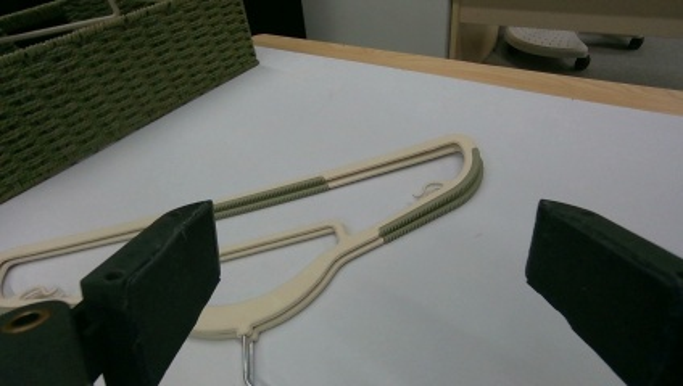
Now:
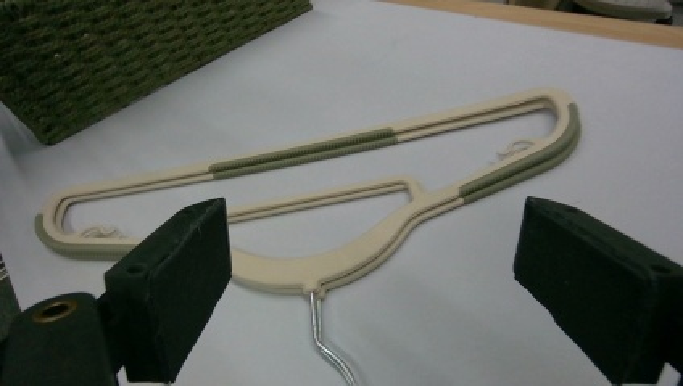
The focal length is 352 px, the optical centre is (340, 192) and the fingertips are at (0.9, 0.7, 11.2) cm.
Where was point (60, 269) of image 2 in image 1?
out of view
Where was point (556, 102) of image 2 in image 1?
[463, 146]
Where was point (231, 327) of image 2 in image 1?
[168, 376]
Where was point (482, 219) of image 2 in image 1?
[401, 257]
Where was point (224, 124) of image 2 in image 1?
[171, 178]
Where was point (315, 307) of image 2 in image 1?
[247, 349]
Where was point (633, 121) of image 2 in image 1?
[526, 161]
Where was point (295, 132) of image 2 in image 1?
[237, 184]
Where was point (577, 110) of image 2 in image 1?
[479, 153]
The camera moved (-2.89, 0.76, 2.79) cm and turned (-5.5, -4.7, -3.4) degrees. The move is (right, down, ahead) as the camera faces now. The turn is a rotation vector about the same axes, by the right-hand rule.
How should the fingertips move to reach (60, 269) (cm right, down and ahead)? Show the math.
In image 1: out of view, so can't triangulate
Depth by eye ~ 23.7 cm
Right of the camera ~ -19.1 cm
Down from the camera ~ 5.3 cm
Offset = (right, down, depth) - fingertips = (-19.1, 5.3, 23.7) - (0.9, 0.7, 11.2) = (-20.0, 4.6, 12.5) cm
Between the fingers? no
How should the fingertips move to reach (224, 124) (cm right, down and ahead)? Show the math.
In image 1: (171, 178)
Lens distortion: small, but the shift is too small to rely on once the turn is undone
Depth by eye ~ 33.0 cm
Right of the camera = (x - centre x) * depth / focal length = (224 - 340) * 33.0 / 352 = -10.9 cm
Down from the camera = (y - centre y) * depth / focal length = (124 - 192) * 33.0 / 352 = -6.4 cm
Offset = (right, down, depth) - fingertips = (-10.9, -6.4, 33.0) - (0.9, 0.7, 11.2) = (-11.8, -7.1, 21.8) cm
Between the fingers? no
